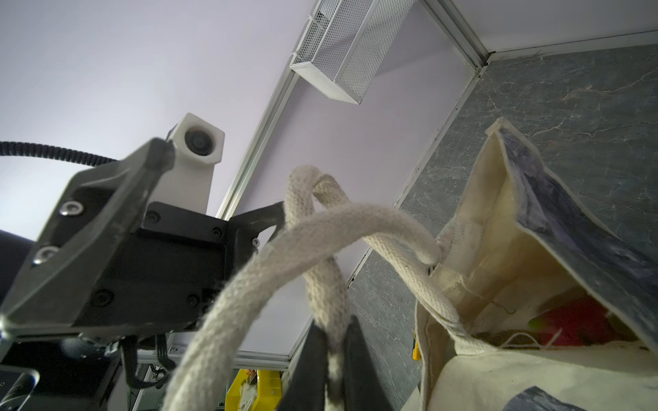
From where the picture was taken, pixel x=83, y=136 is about 0.412 m away.
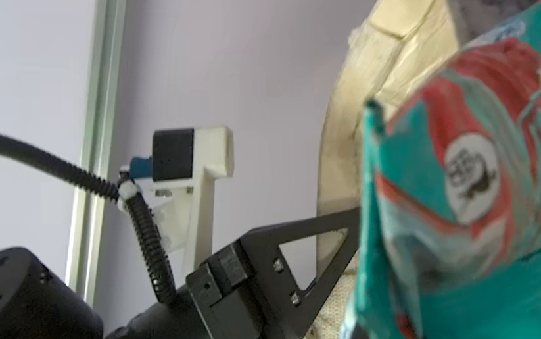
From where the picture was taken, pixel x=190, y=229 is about 0.296 m away.
